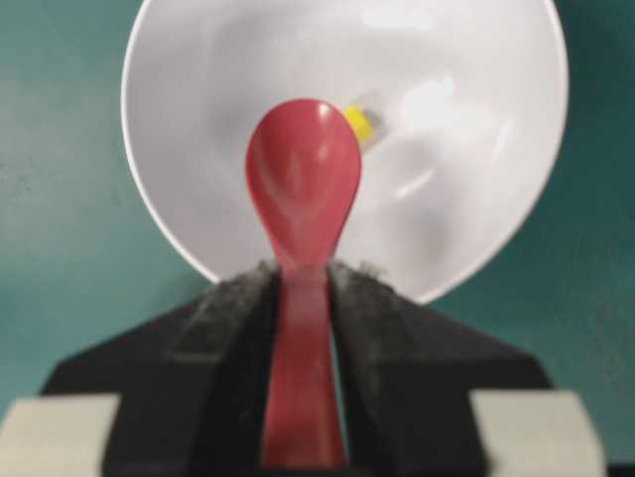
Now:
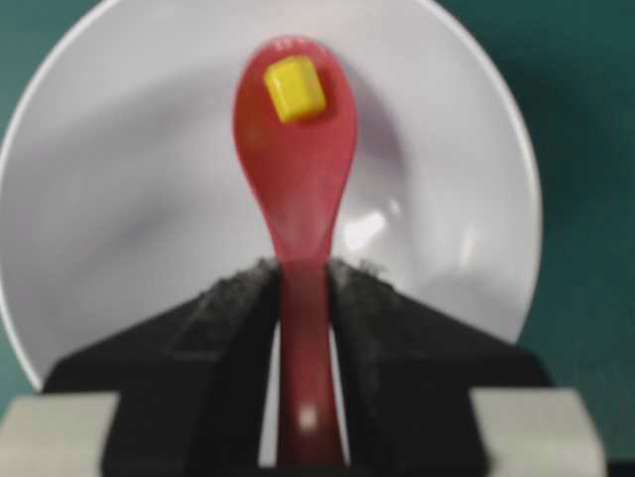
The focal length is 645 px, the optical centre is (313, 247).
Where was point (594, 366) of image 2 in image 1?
[611, 243]
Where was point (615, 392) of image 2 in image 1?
[626, 266]
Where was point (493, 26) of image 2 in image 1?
out of view
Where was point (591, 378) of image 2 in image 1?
[607, 253]
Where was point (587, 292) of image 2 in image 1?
[614, 181]
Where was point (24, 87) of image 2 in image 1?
out of view
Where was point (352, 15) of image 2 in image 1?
out of view
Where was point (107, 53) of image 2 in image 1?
out of view
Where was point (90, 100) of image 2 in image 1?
out of view
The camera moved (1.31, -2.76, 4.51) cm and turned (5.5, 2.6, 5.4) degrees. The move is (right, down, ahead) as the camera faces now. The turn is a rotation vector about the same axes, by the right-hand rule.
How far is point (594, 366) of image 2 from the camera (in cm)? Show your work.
In image 1: (611, 243)
Lens distortion: small
Corrected for the turn = (611, 243) rotated by (-5.5, -2.6, -5.4) degrees = (578, 278)
Disparity in y = 278 − 366 = -88 px
Pixels from centre = 278 − 247 = 31 px
Depth = (focal length × move down − pixels from centre × move ahead) ÷ disparity = (645 × (-2.76) − 31 × 4.51) ÷ (-88) = (-1780.2 − 139.81) ÷ (-88) = -1920.01 ÷ (-88) = 21.8 cm
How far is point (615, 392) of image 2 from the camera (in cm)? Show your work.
In image 1: (626, 266)
Lens distortion: small
Corrected for the turn = (626, 266) rotated by (-5.5, -2.6, -5.4) degrees = (595, 299)
Disparity in y = 299 − 392 = -93 px
Pixels from centre = 299 − 247 = 52 px
Depth = (focal length × move down − pixels from centre × move ahead) ÷ disparity = (645 × (-2.76) − 52 × 4.51) ÷ (-93) = (-1780.2 − 234.52) ÷ (-93) = -2014.72 ÷ (-93) = 21.7 cm
